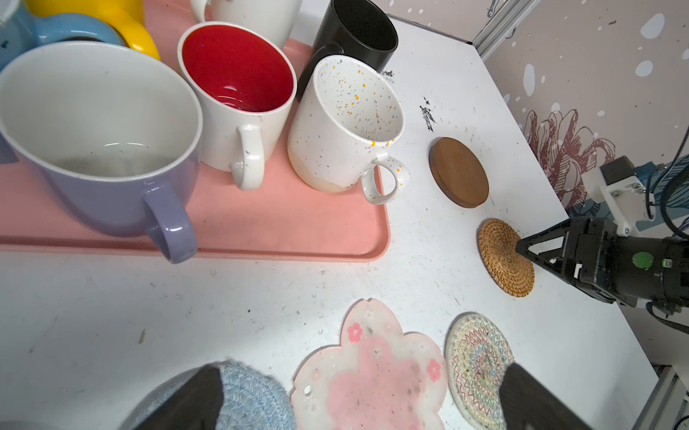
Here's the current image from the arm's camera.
Query: Distance from point (367, 230) to point (620, 44)? Answer in centimeters. Return JSON.
Result: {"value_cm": 59.0}
Query: Distance from point (326, 171) to point (599, 170)? Answer in centimeters. Return JSON.
Result: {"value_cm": 32.1}
Query: Distance from point (569, 322) to point (93, 420)? Answer in centimeters. Return JSON.
Result: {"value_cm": 53.2}
Query: How far away does point (620, 44) sit from the point where this was shot? Answer in centimeters. Return JSON.
Result: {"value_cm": 49.4}
Query: How far back from the lens is point (599, 170)? Answer in centimeters. Return JSON.
Result: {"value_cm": 32.5}
Query: How far back from point (367, 230) is point (501, 290) along the optical axis? Answer in centimeters. Return JSON.
Result: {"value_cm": 6.2}
